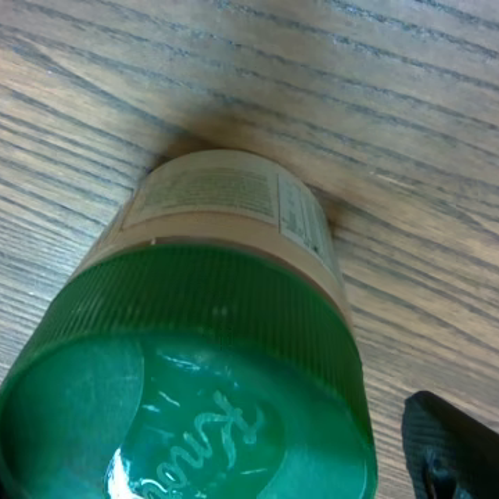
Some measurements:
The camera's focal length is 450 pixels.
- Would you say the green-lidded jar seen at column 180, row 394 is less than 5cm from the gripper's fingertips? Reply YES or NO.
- YES
